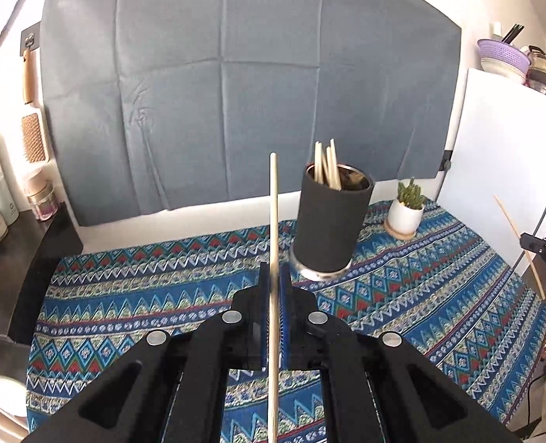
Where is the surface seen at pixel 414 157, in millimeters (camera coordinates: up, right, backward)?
(209, 473, -683)

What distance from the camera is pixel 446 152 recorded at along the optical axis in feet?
2.41

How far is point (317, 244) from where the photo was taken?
0.36 m

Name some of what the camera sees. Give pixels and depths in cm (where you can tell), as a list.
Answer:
- black utensil holder [330,225]: 33.4 cm
- wooden chopstick [273,210]
- white fridge [508,151]
- grey backdrop [233,73]: 38.8 cm

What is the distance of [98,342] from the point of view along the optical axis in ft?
0.80

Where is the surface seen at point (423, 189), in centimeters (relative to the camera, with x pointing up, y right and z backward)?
(11.7, 58.3, -79.6)

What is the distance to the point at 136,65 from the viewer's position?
31.6 cm

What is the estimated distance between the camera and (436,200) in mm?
873

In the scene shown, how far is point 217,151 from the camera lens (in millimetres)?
473

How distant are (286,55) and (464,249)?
0.60 metres

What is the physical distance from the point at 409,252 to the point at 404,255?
1.7 cm

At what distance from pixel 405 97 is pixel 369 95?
14.4 centimetres

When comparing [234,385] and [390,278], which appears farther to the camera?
[390,278]

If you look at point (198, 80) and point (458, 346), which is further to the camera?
point (198, 80)

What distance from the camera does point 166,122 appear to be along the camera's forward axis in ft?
1.32

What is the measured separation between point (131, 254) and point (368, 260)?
1.462ft

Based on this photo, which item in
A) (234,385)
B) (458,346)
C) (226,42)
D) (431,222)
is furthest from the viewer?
(431,222)

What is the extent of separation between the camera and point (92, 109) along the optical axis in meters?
0.33
